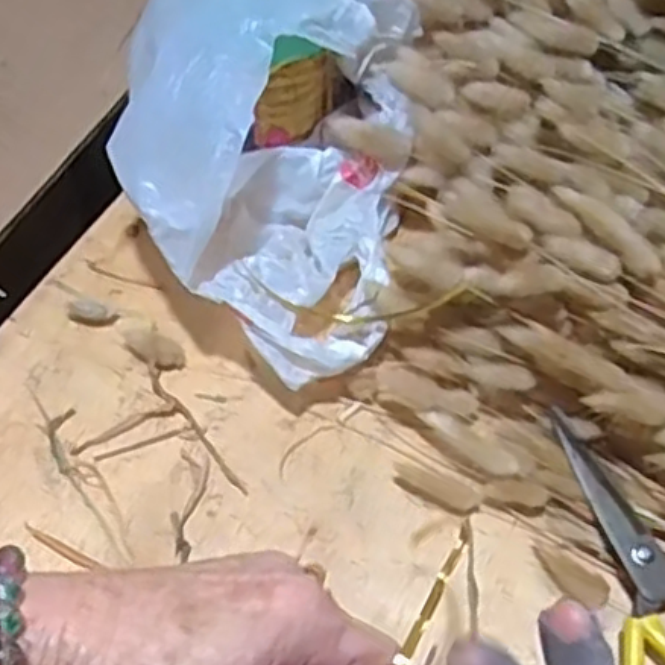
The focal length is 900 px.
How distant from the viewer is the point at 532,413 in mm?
486

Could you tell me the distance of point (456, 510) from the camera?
0.46m

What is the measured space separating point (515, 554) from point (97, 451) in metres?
0.22

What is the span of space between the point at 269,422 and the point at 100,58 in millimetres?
330

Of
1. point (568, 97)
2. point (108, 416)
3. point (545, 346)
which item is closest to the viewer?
point (545, 346)

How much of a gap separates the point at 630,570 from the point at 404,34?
1.248ft

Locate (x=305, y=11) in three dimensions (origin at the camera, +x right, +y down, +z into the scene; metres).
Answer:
(-0.015, -0.179, 0.504)

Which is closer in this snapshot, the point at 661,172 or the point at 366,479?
the point at 366,479

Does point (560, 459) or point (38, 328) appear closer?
point (560, 459)

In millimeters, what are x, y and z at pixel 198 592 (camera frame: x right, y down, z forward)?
(-39, 76, 261)

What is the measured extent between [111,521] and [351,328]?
0.544 ft

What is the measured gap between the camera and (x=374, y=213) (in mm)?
534

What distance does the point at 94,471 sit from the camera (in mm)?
473

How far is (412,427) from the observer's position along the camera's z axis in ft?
1.62

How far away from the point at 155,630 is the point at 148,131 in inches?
12.33

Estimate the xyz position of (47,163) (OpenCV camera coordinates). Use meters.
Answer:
(-0.184, -0.110, 0.577)

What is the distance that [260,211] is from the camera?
0.54 m

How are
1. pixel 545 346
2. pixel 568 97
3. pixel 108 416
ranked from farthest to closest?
pixel 568 97 → pixel 108 416 → pixel 545 346

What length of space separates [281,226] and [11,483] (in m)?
0.21

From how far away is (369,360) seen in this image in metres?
0.49

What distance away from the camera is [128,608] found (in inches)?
10.13

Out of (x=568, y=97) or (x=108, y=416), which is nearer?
(x=108, y=416)

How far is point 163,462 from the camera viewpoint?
18.76 inches
